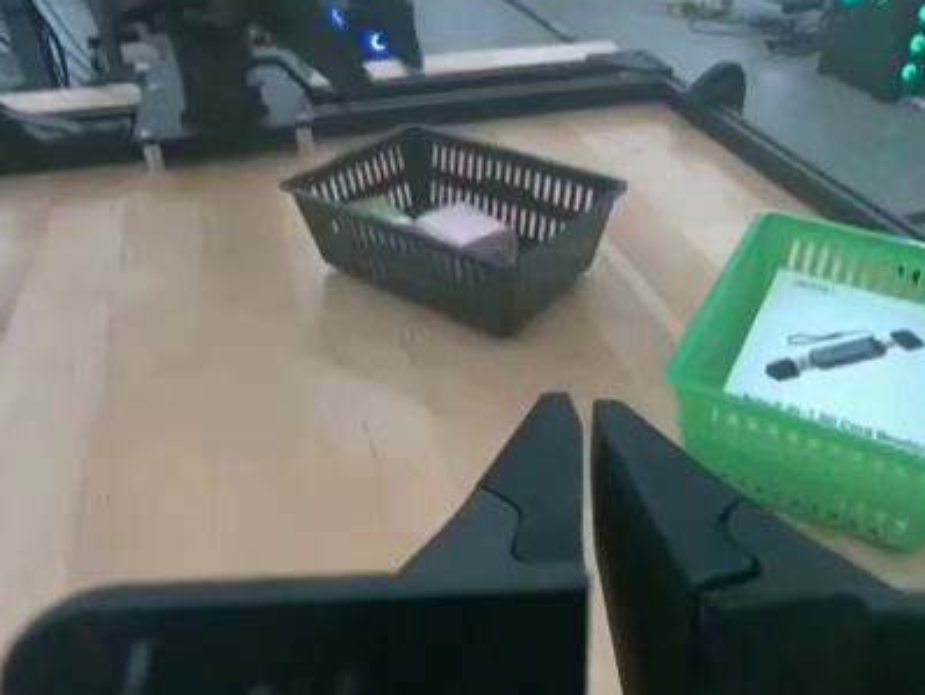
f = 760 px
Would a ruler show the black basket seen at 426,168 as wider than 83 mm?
yep
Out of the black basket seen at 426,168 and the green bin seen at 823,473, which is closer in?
green bin
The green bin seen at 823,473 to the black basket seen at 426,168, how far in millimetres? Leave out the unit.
310
